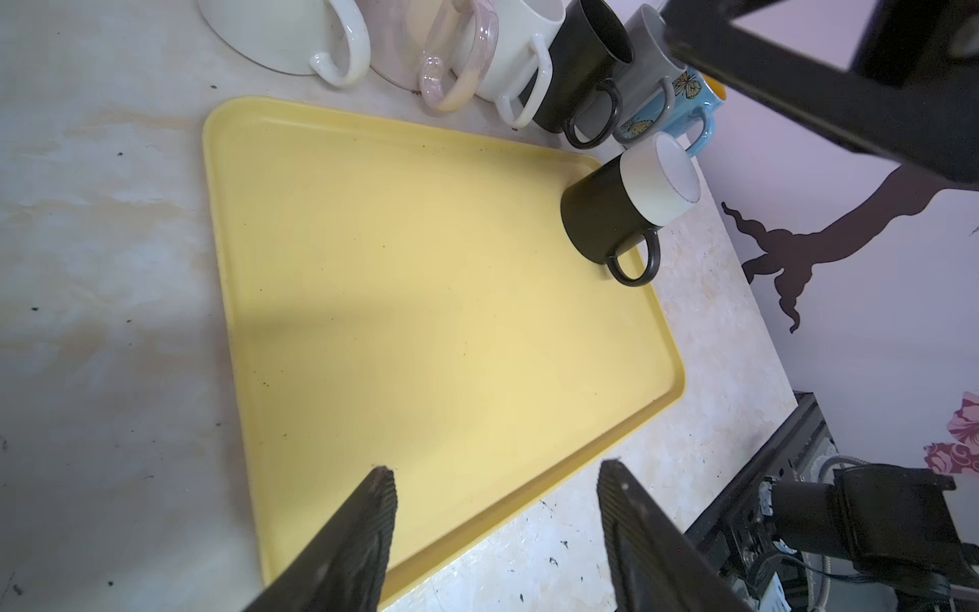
(1) with the gripper stationary, does the yellow tray at (x=440, y=349) need to move left to line up with it? Reply YES or NO.
Solution: NO
(2) Looking at the image, are the gripper's fingertips to the left or to the right of the white mug at (x=283, y=32)?
Solution: right
(3) Which direction, right or left, gets the black mug at (x=589, y=47) over to the white mug at (x=283, y=32)?
Solution: left
